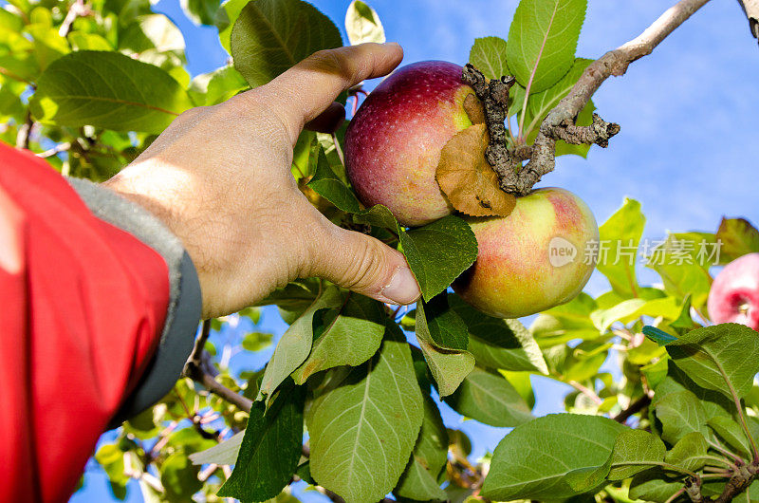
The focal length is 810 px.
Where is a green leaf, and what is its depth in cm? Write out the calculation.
Pixel: (107, 94)
Edges: (37, 88), (189, 100)
Size in pixels = sqrt((189 - 37)^2 + (100 - 88)^2) = 152 px
Actual size: about 8.0 cm
Distance from the camera = focal length * actual size / size in pixels = 810 * 8.0 / 152 = 42.6 cm
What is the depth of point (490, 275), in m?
0.354
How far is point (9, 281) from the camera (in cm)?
22.1
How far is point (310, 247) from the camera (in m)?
0.323
